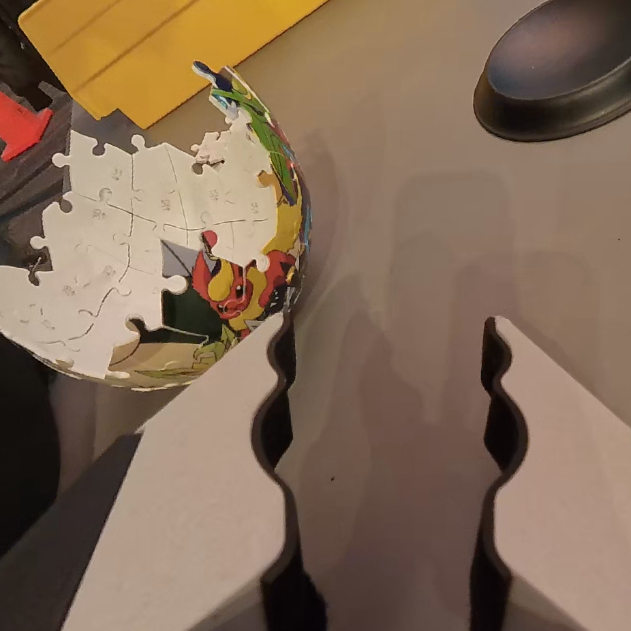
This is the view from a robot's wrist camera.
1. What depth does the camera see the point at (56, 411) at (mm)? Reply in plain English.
Close to 322 mm.
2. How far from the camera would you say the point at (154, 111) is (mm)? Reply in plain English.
Around 482 mm.
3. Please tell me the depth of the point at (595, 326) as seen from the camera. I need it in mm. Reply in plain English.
The depth is 167 mm.
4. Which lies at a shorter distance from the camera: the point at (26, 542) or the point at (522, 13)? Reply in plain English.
Should be the point at (26, 542).
